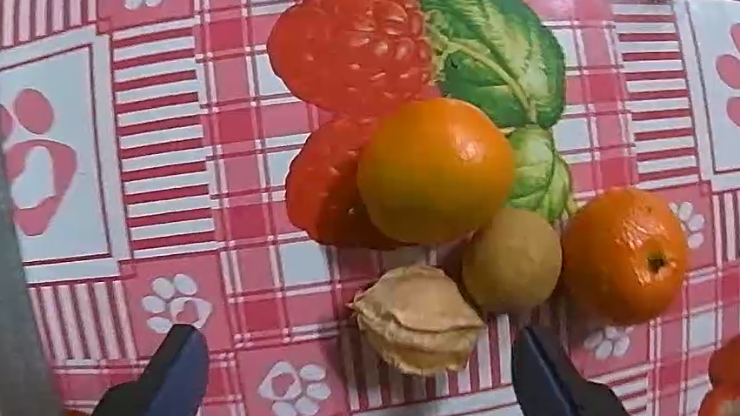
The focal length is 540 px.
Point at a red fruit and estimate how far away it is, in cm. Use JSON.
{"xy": [350, 48], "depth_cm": 14.2}
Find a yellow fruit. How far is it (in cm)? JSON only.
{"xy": [436, 170], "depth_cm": 11.6}
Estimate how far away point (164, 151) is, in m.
0.14
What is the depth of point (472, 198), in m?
0.12
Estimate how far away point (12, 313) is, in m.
0.12
